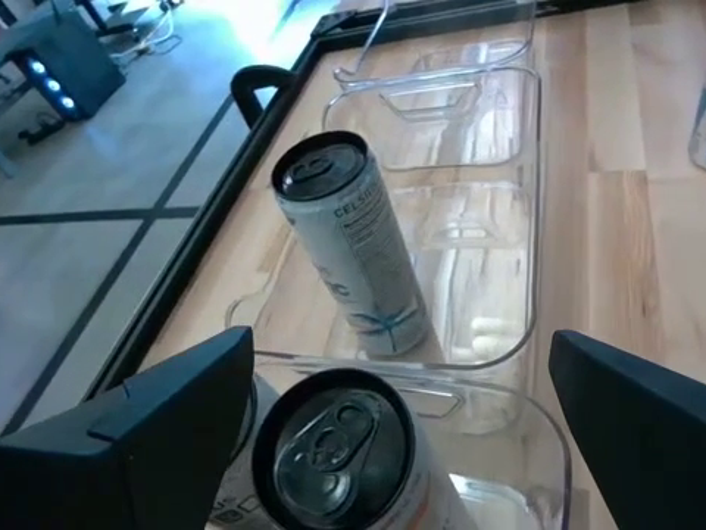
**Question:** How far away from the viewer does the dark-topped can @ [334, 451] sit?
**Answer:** 15.2 cm from the camera.

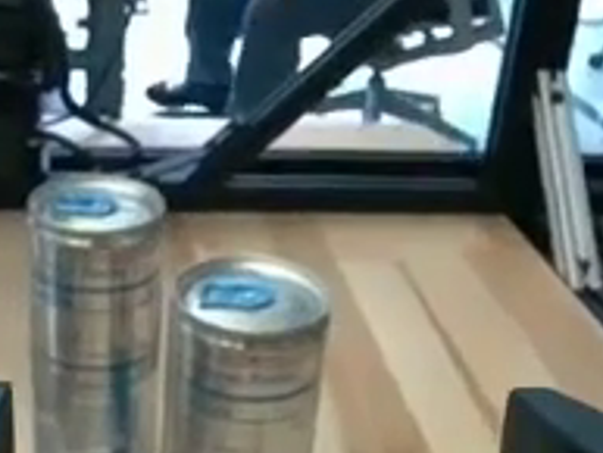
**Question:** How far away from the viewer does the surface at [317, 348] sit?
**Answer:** 33.2 cm from the camera.

